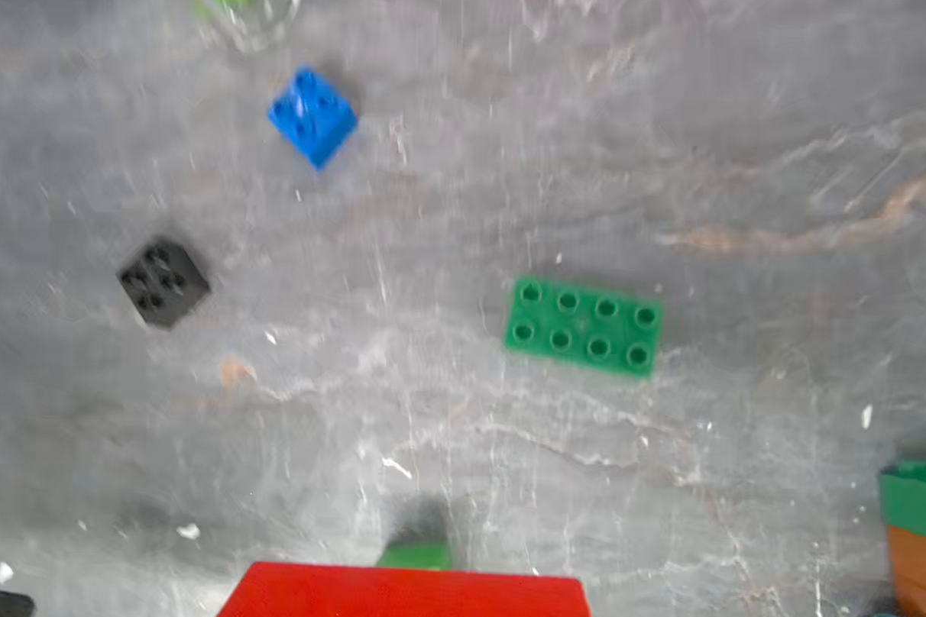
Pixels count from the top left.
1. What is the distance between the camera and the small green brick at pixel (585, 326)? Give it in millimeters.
Close to 225 mm.
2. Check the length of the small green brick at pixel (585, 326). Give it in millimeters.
It comes to about 63 mm.
